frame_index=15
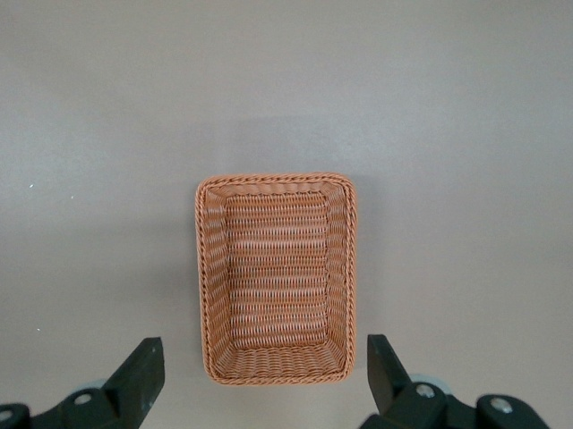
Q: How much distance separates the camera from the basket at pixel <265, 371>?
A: Roughly 574 mm.
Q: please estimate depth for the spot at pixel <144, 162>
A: Roughly 564 mm.
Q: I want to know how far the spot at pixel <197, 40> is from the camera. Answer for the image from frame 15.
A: Roughly 542 mm.
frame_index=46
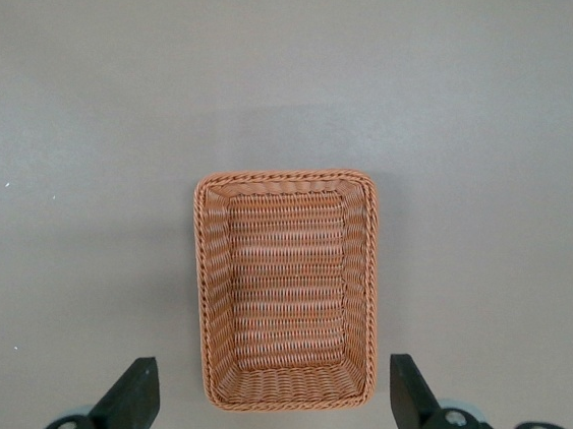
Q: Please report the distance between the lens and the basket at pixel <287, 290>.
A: Roughly 588 mm.
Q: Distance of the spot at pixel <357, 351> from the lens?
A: Roughly 574 mm.
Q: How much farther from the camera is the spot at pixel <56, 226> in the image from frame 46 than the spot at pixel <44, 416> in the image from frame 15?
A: 485 mm.
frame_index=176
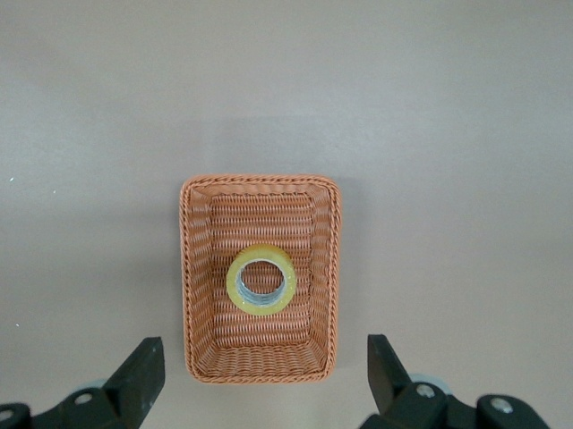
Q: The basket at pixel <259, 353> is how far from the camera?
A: Roughly 608 mm.
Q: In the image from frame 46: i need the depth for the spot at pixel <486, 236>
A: Roughly 574 mm.
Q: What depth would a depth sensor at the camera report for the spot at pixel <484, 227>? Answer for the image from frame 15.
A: Roughly 585 mm.
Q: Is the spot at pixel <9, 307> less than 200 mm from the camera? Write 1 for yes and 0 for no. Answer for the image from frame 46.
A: 0
